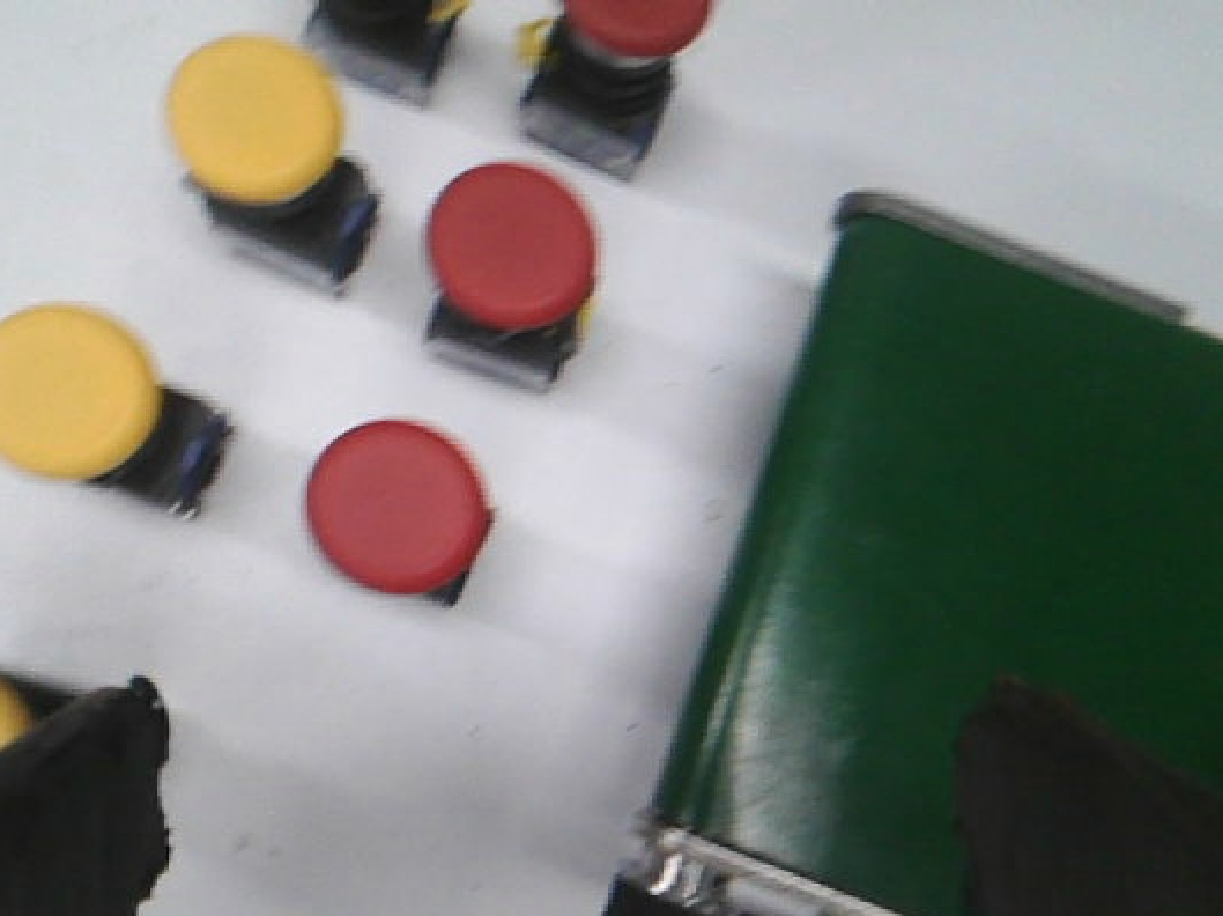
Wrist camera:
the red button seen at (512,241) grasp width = 36 millimetres
